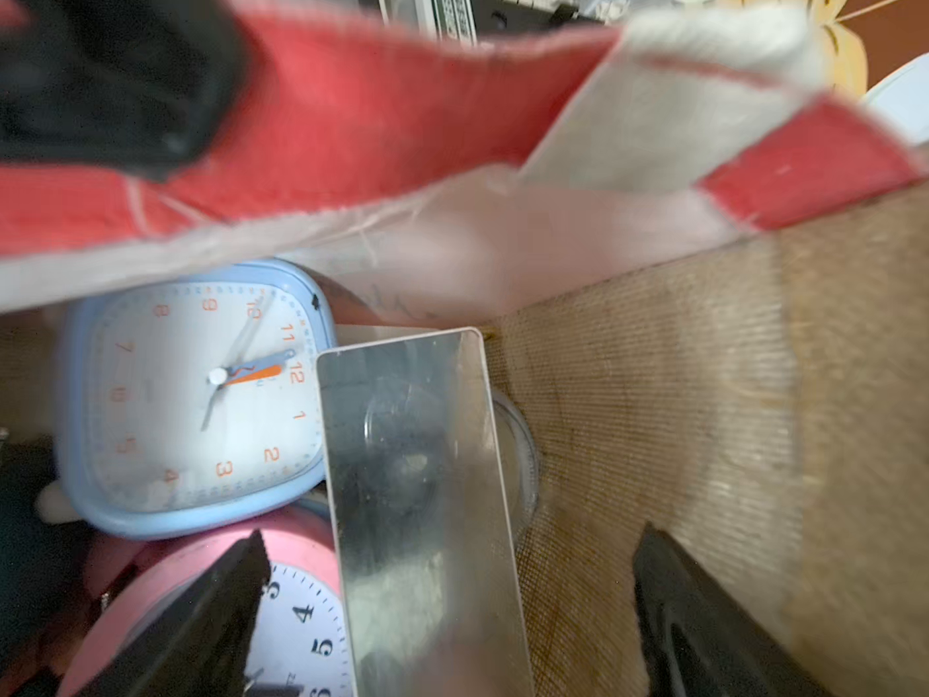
[request] If the arm reached for the image centre instead of the pink alarm clock at <303, 621>, which way would it be off from the pink alarm clock at <303, 621>, right or left?
[reply] right
[request] If you read the image row by row starting at the bottom edge, which of the blue alarm clock at <201, 396> or the pink alarm clock at <303, 621> comes up first?
[reply] the pink alarm clock
[request] Would swinging the camera left bring the pink alarm clock at <303, 621> closer to the middle of the image?
[reply] yes
